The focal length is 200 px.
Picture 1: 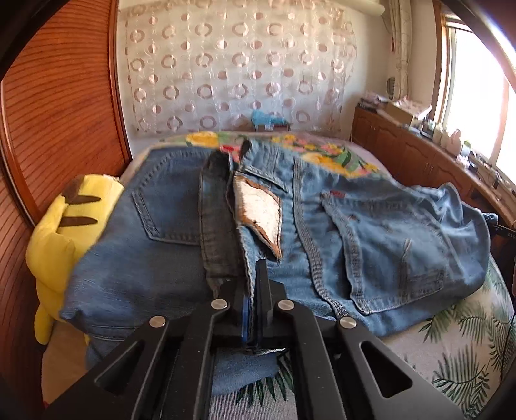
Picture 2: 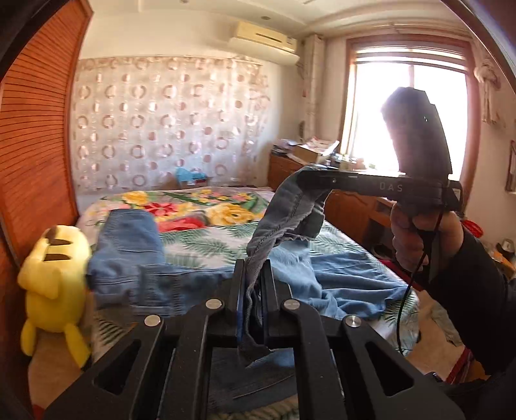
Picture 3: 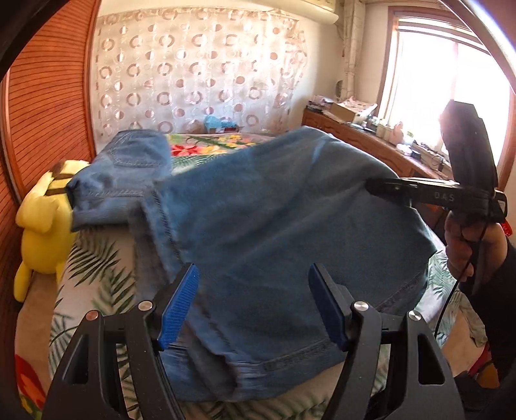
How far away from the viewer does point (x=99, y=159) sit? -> 25.0 centimetres
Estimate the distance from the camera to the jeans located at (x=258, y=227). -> 17.1 centimetres
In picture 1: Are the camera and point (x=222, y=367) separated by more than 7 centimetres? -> yes
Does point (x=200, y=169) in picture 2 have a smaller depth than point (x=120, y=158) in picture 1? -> no
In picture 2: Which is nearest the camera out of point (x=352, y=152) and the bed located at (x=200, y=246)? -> the bed located at (x=200, y=246)
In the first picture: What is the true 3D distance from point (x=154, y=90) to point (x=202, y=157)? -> 181.5 centimetres
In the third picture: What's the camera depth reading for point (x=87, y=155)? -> 82.5 centimetres
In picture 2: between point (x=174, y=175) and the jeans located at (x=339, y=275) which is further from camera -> point (x=174, y=175)
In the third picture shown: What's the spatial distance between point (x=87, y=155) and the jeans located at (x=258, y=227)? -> 122.2 centimetres
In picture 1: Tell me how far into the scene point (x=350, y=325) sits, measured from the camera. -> 6.0 centimetres
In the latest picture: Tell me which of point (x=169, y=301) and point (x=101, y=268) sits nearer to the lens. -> point (x=169, y=301)
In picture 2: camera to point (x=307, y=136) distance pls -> 213.6 centimetres
